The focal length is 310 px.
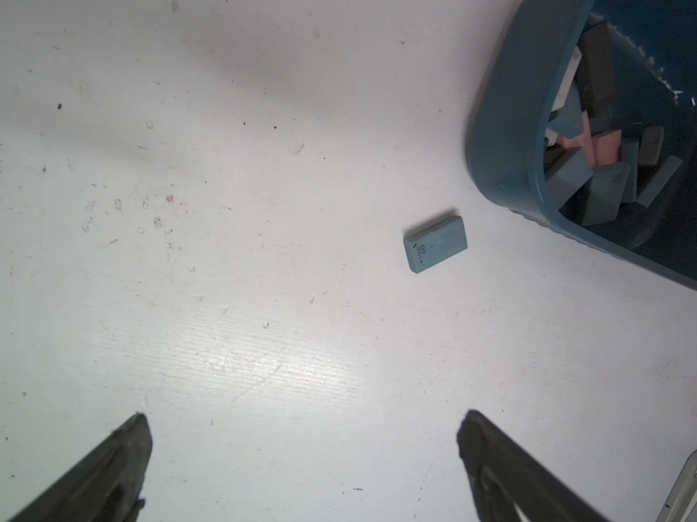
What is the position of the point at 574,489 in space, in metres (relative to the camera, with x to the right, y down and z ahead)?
(0.256, 0.247, 0.405)

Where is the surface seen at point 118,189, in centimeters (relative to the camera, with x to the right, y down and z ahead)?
(-12.8, -3.7, 15.7)

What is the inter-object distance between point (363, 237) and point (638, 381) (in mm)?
378

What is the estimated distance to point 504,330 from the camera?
0.969ft

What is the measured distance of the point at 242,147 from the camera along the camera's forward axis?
0.177 metres

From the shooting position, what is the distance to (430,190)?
23.2 cm

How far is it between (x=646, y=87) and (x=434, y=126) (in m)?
0.192

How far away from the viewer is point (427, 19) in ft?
0.661

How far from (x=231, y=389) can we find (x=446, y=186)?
0.205 m

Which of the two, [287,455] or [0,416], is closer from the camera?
[0,416]

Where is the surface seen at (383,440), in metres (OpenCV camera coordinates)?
(0.027, 0.143, 0.276)

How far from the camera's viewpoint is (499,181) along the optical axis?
8.01 inches

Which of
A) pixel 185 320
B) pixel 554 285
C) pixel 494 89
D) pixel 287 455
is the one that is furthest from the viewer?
pixel 554 285

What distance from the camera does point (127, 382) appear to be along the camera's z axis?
18.4 cm

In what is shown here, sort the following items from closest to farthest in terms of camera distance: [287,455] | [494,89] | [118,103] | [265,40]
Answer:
[118,103] < [265,40] < [494,89] < [287,455]

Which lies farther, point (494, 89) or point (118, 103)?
point (494, 89)

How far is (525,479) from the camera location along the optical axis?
76 mm

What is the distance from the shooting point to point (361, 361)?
0.812 ft

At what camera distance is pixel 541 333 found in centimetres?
31.5

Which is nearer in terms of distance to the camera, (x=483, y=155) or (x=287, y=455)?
(x=483, y=155)

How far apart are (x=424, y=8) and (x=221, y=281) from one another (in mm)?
205

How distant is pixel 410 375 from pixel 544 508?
0.203 m
